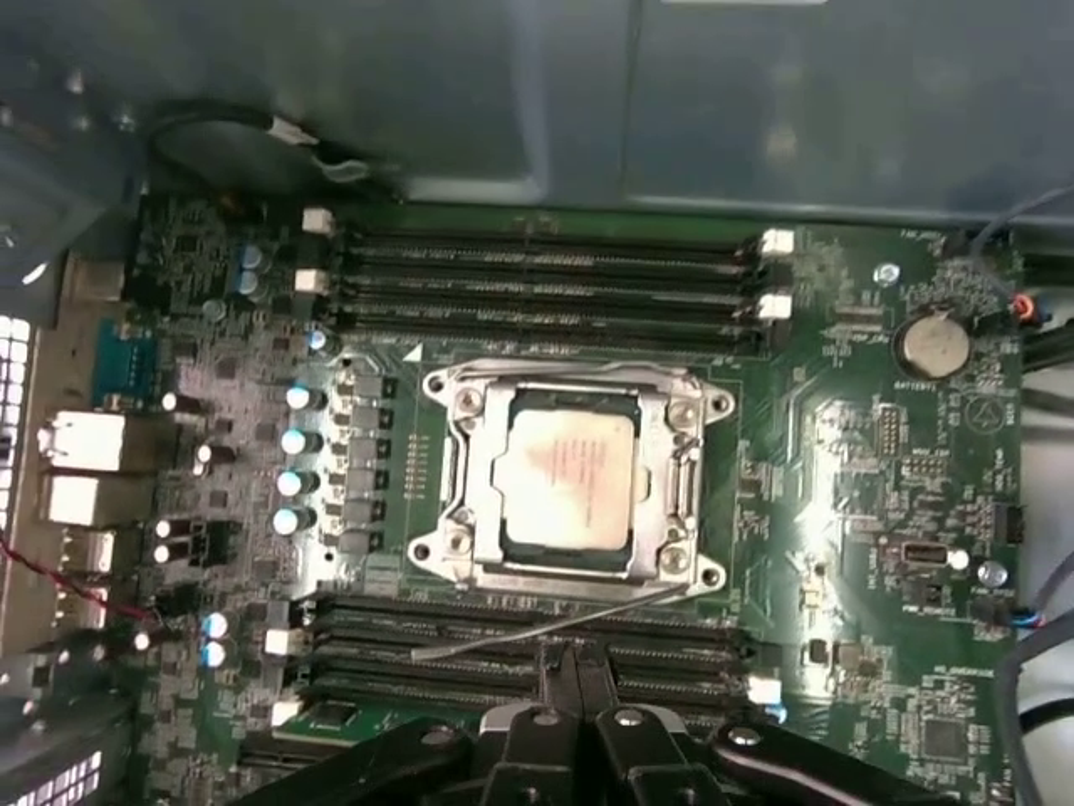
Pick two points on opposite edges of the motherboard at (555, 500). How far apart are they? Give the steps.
Actual size: about 28.7 cm
Opposite edges: (151, 500), (1017, 500)
Apparent size = 1017 - 151 = 866 px
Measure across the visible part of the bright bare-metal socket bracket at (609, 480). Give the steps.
Actual size: about 8.2 cm
Opposite edges: (443, 473), (700, 485)
Apparent size = sqrt((700 - 443)^2 + (485 - 473)^2) = 257 px
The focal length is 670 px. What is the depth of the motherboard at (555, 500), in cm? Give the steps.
Depth = focal length * actual size / apparent size = 670 * 28.7 / 866 = 22.2 cm
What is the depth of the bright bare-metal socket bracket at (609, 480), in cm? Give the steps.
Depth = focal length * actual size / apparent size = 670 * 8.2 / 257 = 21.4 cm
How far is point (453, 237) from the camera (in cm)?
22.6
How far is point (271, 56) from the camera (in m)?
0.16
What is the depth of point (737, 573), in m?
0.21
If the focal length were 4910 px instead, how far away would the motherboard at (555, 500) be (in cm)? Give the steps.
Depth = focal length * actual size / apparent size = 4910 * 28.7 / 866 = 162.7 cm
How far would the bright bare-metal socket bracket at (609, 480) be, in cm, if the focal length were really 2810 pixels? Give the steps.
Depth = focal length * actual size / apparent size = 2810 * 8.2 / 257 = 89.7 cm
